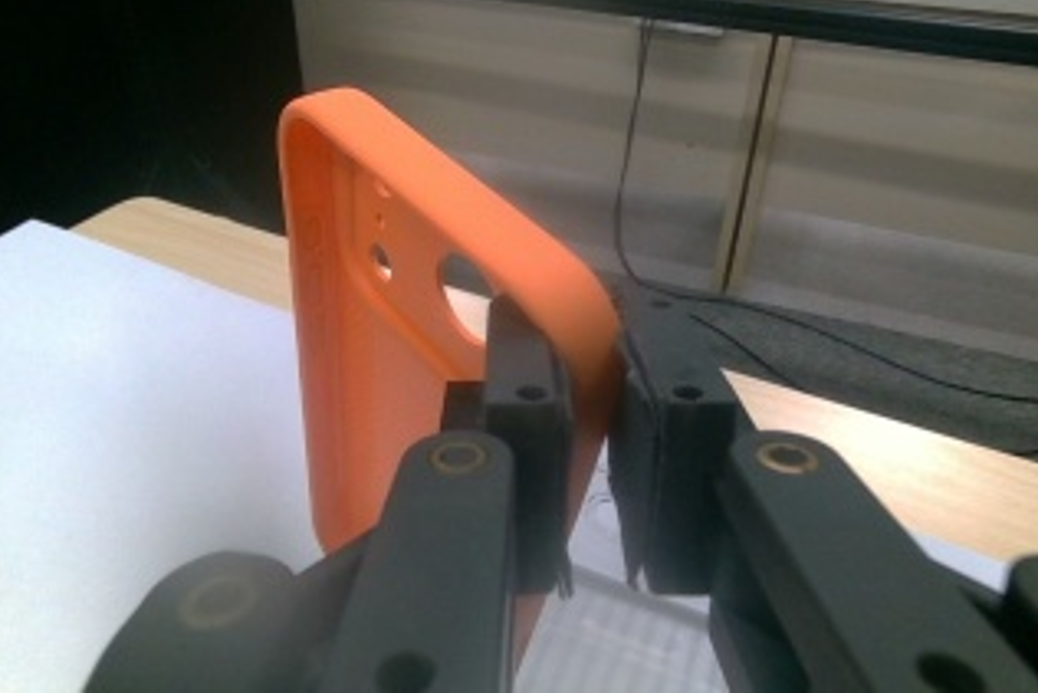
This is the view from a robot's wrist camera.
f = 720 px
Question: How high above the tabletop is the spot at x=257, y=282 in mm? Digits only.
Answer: 0

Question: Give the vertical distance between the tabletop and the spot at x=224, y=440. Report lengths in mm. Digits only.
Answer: 36

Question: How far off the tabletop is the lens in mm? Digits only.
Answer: 362

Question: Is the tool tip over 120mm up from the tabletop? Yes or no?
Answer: yes

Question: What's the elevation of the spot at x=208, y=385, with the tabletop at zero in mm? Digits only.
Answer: 34

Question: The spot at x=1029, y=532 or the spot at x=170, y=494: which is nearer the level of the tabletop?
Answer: spot at x=1029, y=532

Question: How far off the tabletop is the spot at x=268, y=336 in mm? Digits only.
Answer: 29

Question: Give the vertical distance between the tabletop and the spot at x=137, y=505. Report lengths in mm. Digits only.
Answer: 40

